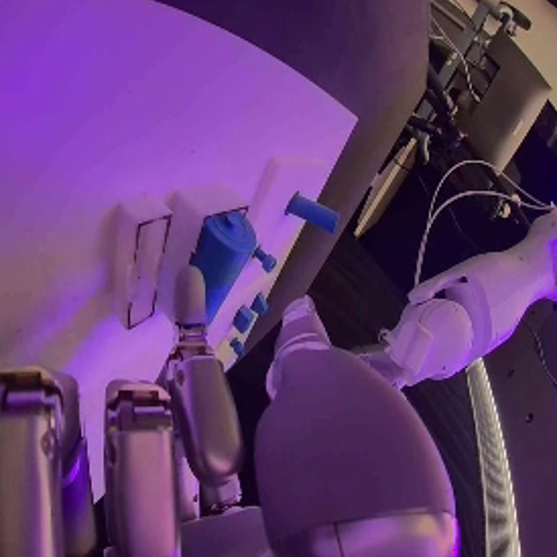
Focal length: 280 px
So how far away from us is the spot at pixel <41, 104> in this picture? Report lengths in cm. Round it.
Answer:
Approximately 5 centimetres.
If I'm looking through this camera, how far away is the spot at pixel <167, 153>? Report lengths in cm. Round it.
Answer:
Approximately 11 centimetres.
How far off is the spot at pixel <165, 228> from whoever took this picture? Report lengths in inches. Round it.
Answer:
4 inches from the camera.
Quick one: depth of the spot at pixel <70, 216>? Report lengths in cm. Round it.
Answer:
Somewhere near 8 centimetres.
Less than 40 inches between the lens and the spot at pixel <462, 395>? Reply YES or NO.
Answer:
NO
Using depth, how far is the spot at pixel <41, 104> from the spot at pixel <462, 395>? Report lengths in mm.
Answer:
3000 millimetres
